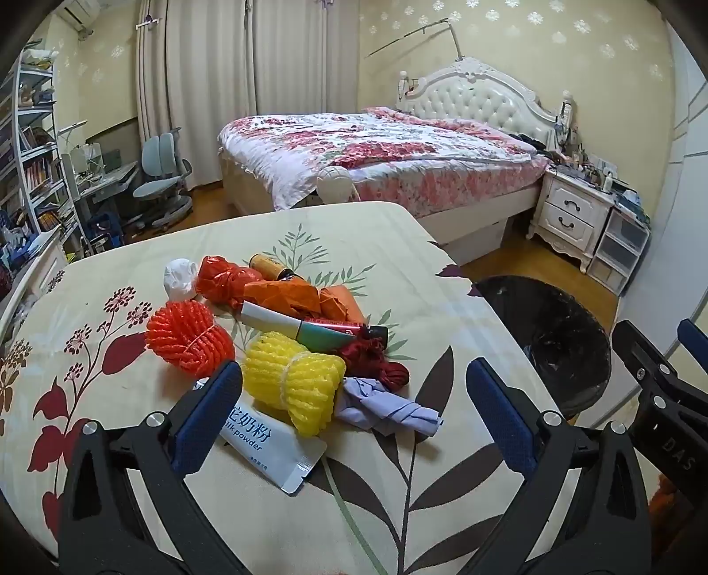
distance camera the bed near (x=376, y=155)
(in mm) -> Approximately 762 mm
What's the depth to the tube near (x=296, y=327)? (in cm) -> Approximately 19.5 cm
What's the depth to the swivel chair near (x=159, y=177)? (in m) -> Approximately 1.849 m
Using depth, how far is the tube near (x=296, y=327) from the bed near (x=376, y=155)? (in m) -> Approximately 0.718 m
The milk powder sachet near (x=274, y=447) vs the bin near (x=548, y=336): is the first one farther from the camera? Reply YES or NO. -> NO
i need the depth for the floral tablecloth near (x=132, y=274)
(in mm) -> Approximately 303 mm
